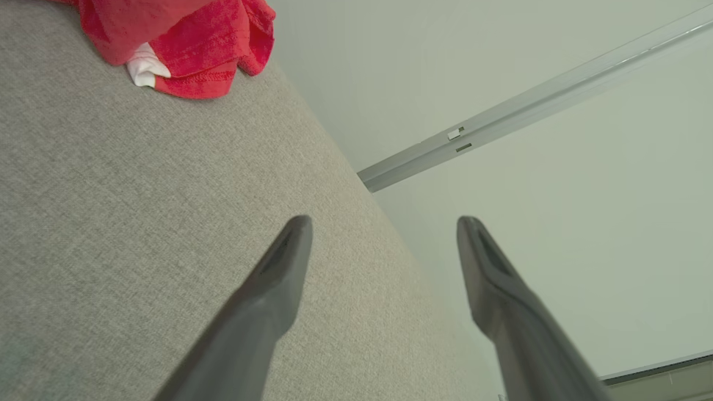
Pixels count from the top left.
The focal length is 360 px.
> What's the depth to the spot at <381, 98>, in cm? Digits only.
61.4
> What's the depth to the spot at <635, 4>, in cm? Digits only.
51.6
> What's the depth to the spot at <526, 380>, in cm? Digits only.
6.4
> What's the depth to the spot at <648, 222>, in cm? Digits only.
65.7
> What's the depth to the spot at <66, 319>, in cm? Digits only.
14.2
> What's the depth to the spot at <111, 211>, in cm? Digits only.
17.3
